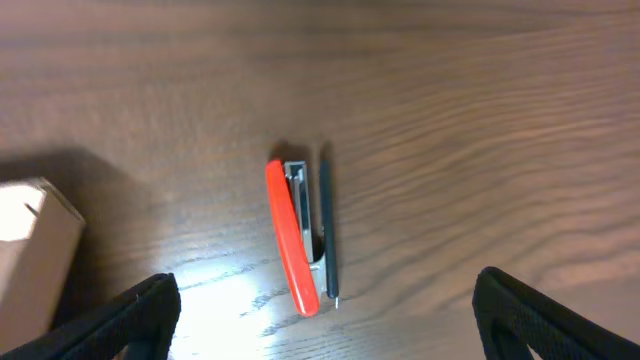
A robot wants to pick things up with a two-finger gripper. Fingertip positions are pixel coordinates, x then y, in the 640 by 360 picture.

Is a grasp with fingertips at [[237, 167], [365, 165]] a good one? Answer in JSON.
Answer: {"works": false, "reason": "off_balance"}

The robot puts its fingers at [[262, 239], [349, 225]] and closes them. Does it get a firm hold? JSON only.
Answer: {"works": true}

